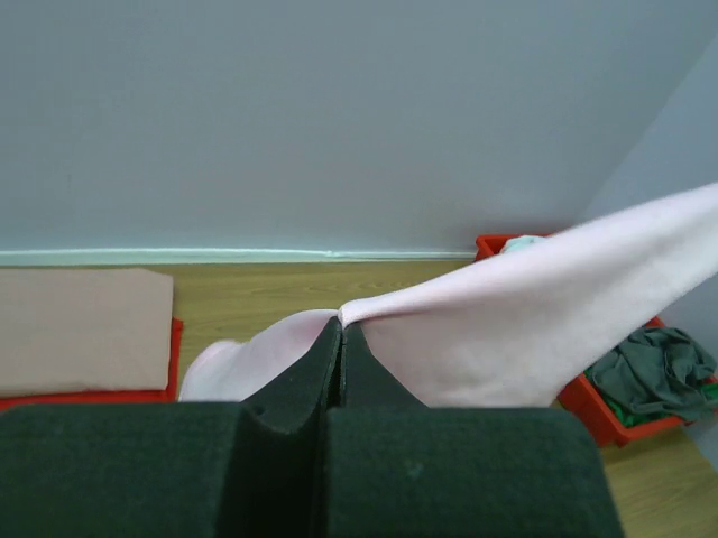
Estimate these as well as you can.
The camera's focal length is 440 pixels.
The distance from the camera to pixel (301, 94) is 0.607m.
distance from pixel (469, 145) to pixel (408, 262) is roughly 0.252m
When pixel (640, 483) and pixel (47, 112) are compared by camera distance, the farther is pixel (640, 483).
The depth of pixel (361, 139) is 0.686m.
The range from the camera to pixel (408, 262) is 0.878m.
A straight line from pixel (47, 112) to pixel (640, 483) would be 0.959m long.
